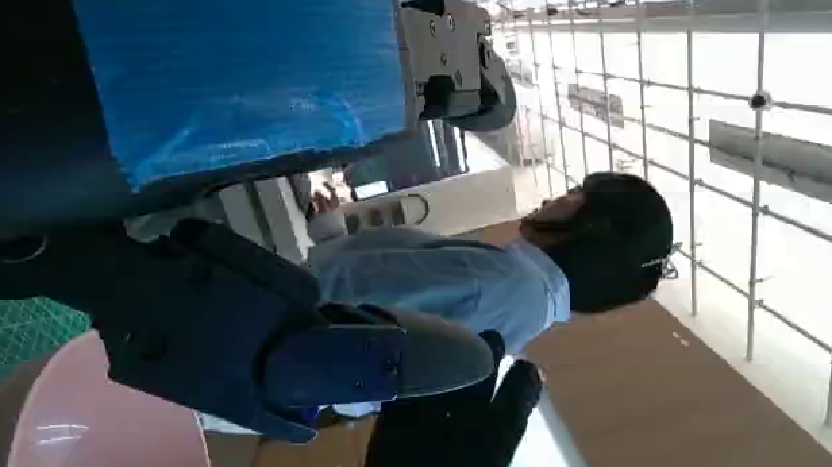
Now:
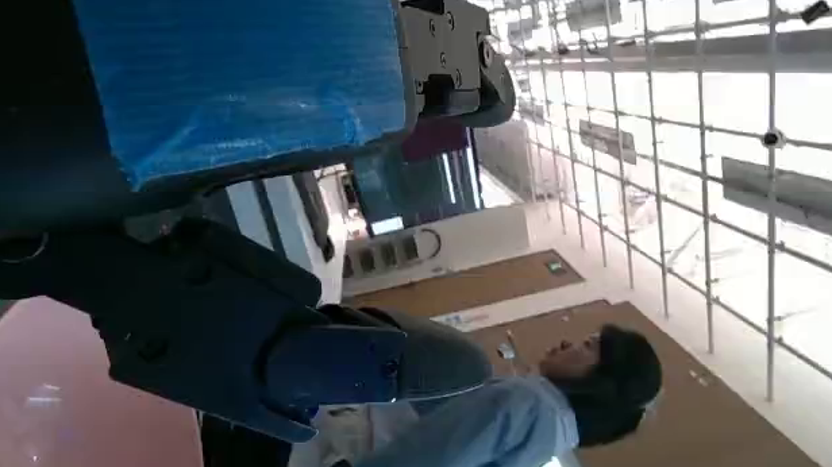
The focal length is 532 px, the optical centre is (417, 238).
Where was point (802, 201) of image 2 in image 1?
[787, 164]
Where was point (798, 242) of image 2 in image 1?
[782, 204]
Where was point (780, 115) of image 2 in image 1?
[768, 77]
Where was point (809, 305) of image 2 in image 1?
[790, 267]
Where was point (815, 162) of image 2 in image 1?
[801, 125]
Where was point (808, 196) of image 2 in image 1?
[793, 159]
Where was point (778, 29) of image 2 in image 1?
out of view
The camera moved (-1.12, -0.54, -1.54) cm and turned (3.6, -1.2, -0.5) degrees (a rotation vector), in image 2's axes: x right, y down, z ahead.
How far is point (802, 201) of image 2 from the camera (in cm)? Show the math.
In image 1: (787, 164)
Lens distortion: small
Without the rotation = (787, 164) rotated by (-3.6, 1.2, 0.5) degrees = (802, 200)
Shift in y = 200 - 201 = -1 px, too small to triangulate
Depth ≈ 265.4 cm
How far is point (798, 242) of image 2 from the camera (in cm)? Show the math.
In image 1: (782, 204)
Lens distortion: small
Without the rotation = (782, 204) rotated by (-3.6, 1.2, 0.5) degrees = (798, 240)
Shift in y = 240 - 242 = -2 px, too small to triangulate
Depth ≈ 275.8 cm
